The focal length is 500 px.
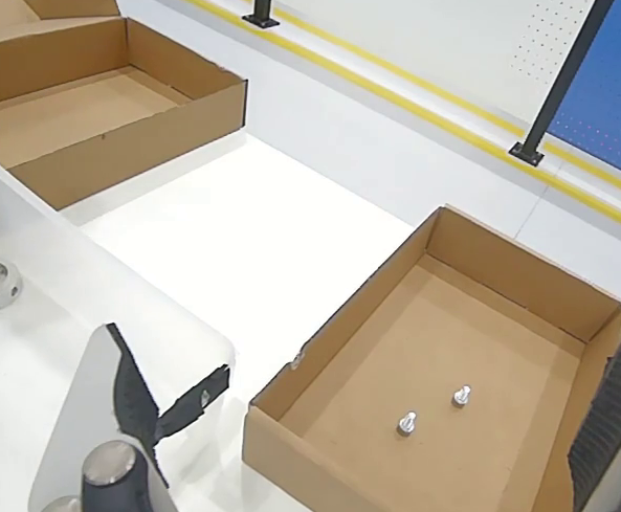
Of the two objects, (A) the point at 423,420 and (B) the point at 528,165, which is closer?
(A) the point at 423,420

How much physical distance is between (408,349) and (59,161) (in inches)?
14.39

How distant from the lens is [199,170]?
59.8 centimetres

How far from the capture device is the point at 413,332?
0.464 m

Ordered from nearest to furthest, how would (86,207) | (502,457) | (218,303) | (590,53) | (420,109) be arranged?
(502,457)
(218,303)
(86,207)
(590,53)
(420,109)

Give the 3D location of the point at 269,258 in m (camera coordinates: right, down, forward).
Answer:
(-0.042, 0.009, 0.509)

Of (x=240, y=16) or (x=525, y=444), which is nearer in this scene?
(x=525, y=444)

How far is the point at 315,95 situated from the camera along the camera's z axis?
6.542 feet

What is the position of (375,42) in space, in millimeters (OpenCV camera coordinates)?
(256, -873, 2118)

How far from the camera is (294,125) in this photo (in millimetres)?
1818

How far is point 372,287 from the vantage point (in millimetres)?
432

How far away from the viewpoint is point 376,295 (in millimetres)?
456

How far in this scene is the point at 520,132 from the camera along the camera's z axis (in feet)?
6.394

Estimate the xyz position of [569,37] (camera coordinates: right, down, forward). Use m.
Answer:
(0.905, -0.771, 1.684)

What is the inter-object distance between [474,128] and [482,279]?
1.559m

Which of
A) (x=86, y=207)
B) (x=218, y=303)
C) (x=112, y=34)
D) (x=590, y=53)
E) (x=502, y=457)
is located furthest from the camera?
(x=590, y=53)

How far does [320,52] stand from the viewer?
2.133 metres

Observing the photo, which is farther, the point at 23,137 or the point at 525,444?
the point at 23,137

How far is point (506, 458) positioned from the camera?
1.262ft

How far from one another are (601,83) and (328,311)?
1.725 metres

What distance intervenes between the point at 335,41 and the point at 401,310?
1983mm

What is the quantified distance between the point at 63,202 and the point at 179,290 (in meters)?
0.159

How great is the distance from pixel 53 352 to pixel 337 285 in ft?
0.769
